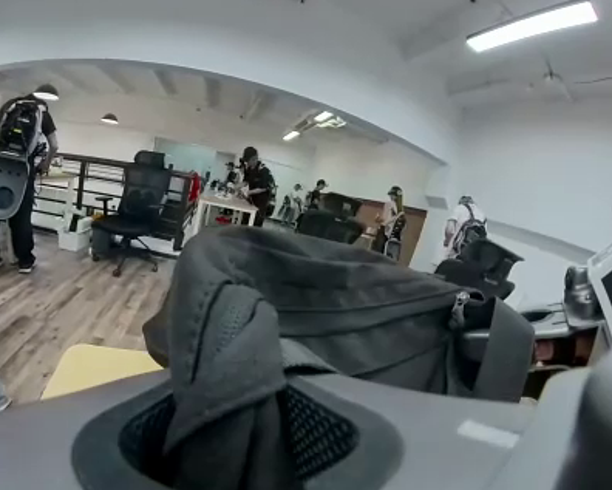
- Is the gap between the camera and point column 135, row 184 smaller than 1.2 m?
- no
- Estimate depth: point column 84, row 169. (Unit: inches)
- It's about 70.4 in away.
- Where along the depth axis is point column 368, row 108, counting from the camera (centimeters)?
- 279.5 cm, roughly.
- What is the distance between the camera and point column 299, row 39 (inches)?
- Close to 90.2 in.
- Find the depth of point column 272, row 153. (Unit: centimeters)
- It's about 522.6 cm away.
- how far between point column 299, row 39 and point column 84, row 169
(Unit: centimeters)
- Around 294.2 cm, point to point.
